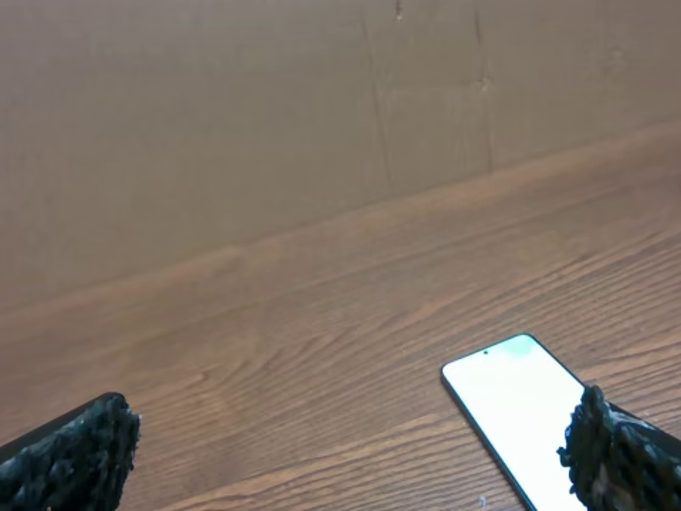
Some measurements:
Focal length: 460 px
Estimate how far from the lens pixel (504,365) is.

About 31.2 cm

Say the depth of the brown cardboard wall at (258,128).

About 57.4 cm

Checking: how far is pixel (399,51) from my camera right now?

About 56.5 cm

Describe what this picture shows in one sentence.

A smartphone with a bright, pale screen lies on a brown wood-grain surface in front of a plain brown backdrop, with two dark, rough-textured gripper fingers at the lower edges.

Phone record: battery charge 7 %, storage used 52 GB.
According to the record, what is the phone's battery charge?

The phone's battery charge is 7 %.

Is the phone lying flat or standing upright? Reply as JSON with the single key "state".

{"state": "lying flat"}

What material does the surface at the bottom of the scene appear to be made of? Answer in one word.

Wood

